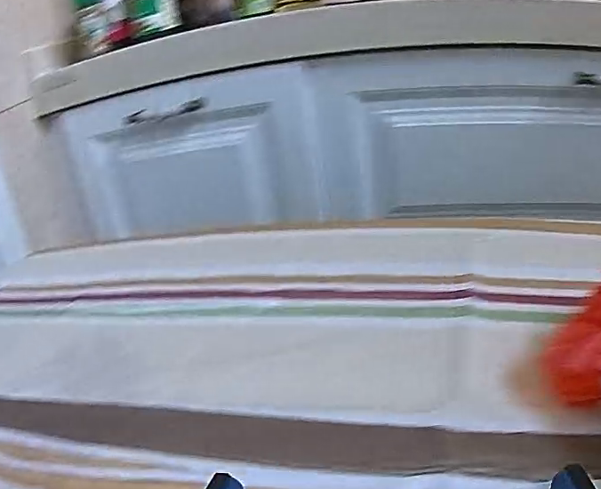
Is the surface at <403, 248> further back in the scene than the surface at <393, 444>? Yes.
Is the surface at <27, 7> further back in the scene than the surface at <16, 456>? Yes.
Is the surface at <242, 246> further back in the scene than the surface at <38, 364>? Yes.
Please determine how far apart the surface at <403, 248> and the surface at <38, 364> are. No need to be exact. Roughly 27 cm.
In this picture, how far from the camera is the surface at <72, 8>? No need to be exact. Roughly 82 cm.
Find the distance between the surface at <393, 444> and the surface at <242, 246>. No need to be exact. Roughly 25 cm.
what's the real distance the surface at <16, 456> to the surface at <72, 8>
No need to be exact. Roughly 80 cm.
